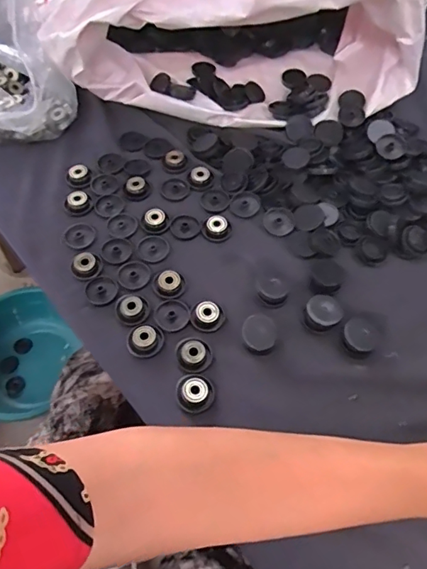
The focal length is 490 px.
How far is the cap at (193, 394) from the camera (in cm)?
43.2
